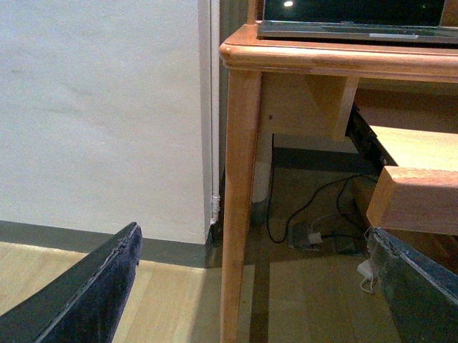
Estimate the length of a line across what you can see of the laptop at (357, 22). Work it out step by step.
Real size ≈ 30.9 cm
Endpoints: (262, 22), (439, 22)
Size in the image = 439 − 262 = 177 px
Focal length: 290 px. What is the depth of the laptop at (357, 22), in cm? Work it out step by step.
Depth = focal length × real size ÷ size in the image = 290 × 30.9 ÷ 177 = 50.6 cm
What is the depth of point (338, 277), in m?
0.965
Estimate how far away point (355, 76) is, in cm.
29.9
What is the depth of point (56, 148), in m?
0.769
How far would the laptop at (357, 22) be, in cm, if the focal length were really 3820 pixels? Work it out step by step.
Depth = focal length × real size ÷ size in the image = 3820 × 30.9 ÷ 177 = 666.9 cm
